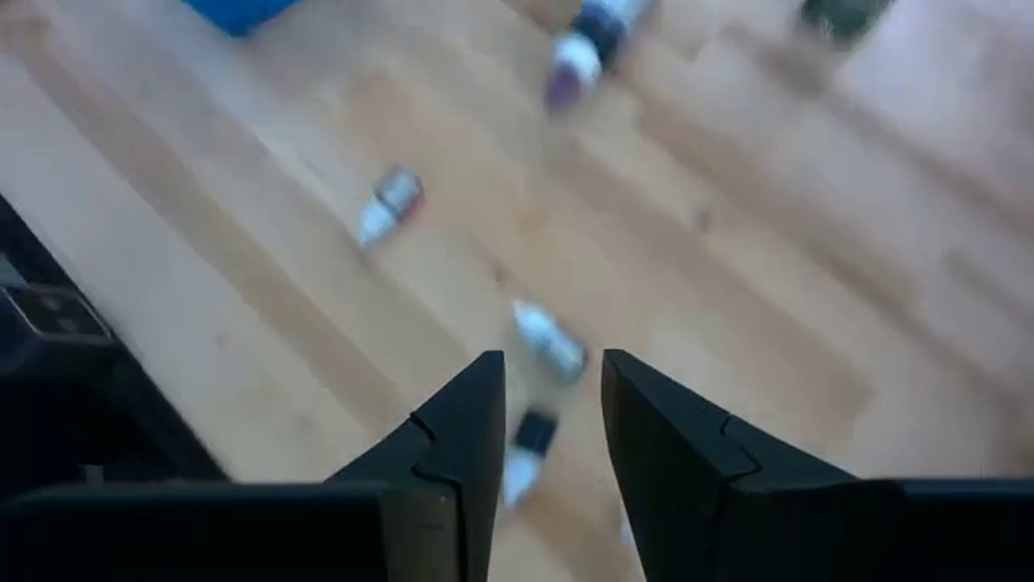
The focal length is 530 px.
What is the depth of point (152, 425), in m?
0.293
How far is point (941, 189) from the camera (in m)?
0.293
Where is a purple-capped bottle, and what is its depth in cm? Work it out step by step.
Pixel: (587, 47)
Edge pixels: (567, 30), (609, 60)
Size in the image = sqrt((609 - 567)**2 + (60 - 30)**2) = 52 px
Physical size ~ 3.0 cm
Depth = focal length * physical size / size in the image = 530 * 3.0 / 52 = 30.6 cm
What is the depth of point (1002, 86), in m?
0.303
